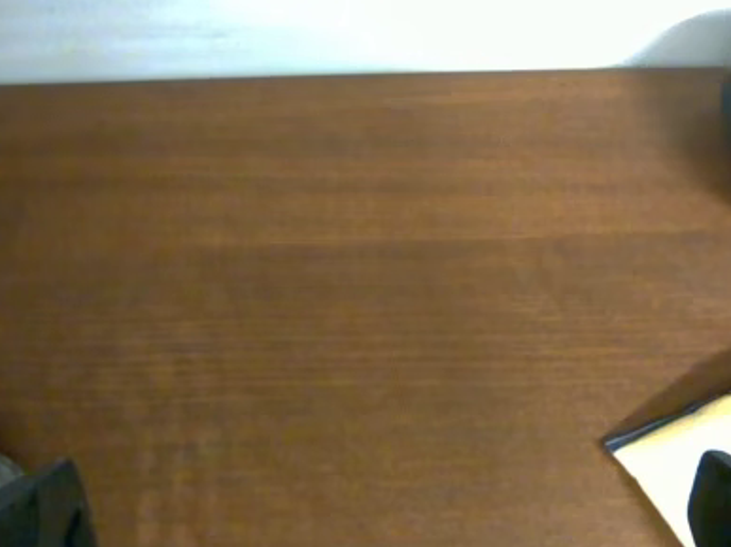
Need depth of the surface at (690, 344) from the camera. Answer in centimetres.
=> about 39.1 centimetres
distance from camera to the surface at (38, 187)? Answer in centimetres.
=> about 45.6 centimetres
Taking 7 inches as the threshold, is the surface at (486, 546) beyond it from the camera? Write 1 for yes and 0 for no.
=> 1
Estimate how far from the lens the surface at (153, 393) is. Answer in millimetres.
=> about 393 millimetres
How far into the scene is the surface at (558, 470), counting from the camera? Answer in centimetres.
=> about 36.3 centimetres
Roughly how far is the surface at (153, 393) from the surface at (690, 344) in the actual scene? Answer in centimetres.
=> about 34.7 centimetres
